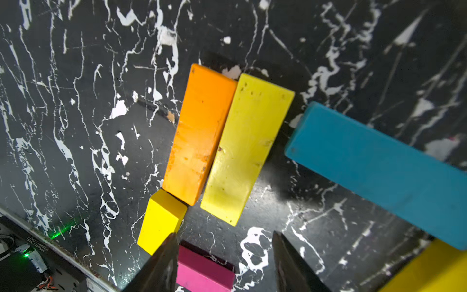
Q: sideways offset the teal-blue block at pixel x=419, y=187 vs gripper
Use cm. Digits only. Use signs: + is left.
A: -8.8
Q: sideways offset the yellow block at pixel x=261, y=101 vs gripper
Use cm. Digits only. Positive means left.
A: -1.8
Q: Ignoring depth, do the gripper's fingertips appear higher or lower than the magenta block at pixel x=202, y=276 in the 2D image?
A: higher
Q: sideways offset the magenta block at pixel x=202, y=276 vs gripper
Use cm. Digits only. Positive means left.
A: 2.2
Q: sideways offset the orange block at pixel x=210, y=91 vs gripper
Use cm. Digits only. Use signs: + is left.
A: 1.1
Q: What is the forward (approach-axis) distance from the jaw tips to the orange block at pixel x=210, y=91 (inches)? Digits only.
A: 1.4
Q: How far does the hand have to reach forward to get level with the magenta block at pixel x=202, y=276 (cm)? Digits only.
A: 1.8
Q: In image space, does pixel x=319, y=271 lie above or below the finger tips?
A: below
